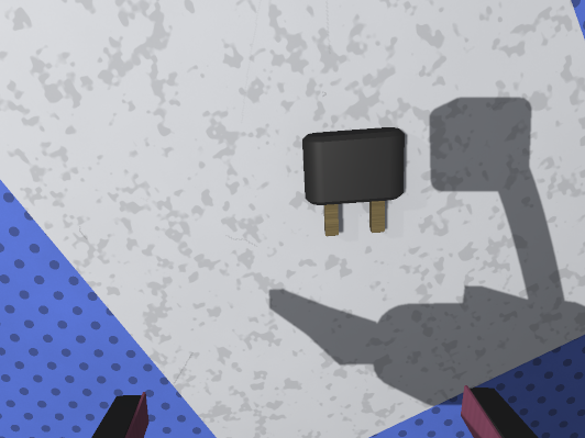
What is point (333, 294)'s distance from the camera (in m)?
0.250

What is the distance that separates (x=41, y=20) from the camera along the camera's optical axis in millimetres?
200

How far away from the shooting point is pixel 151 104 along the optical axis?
21.4 centimetres

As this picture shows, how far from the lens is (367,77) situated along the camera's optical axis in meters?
0.215

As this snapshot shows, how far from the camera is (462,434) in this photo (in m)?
0.287

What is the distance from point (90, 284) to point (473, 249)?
0.649ft

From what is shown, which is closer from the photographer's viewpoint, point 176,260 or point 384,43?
point 384,43

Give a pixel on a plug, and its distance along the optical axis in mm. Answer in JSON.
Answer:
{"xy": [353, 171], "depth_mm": 211}

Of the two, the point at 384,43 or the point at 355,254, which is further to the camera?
the point at 355,254

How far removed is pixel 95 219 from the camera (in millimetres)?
229

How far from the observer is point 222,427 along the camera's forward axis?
0.899 ft

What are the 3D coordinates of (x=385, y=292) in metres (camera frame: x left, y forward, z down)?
(-0.049, 0.251, 0.039)

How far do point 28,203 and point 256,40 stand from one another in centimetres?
13.4

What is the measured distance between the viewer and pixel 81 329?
0.251 m

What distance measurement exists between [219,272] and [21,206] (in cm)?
10.2

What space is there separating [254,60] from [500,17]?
4.27 inches

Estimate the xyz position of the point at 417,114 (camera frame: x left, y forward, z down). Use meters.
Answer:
(-0.058, 0.222, -0.048)
